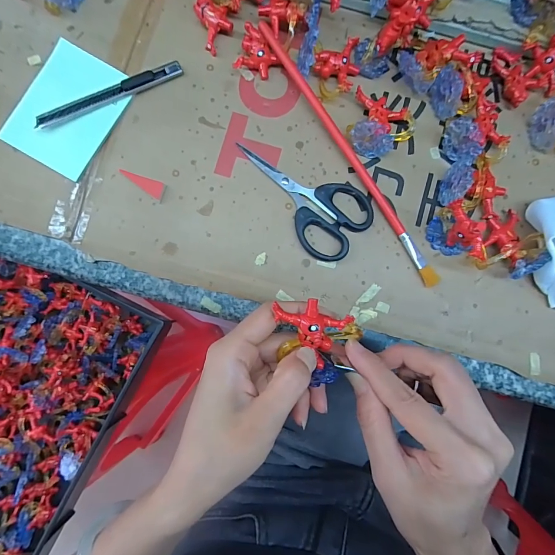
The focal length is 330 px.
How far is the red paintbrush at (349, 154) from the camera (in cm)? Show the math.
Edges: (264, 21), (435, 285)
True span across the line of sight ≈ 26.6 cm
Apparent span = sqrt((435 - 264)^2 + (285 - 21)^2) = 315 px
Depth = focal length * true span / apparent span = 330 * 26.6 / 315 = 27.9 cm
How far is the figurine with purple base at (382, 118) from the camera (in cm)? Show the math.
Edges: (360, 86), (360, 156)
True span across the line of sight ≈ 5.8 cm
Apparent span = 156 - 86 = 70 px
Depth = focal length * true span / apparent span = 330 * 5.8 / 70 = 27.3 cm
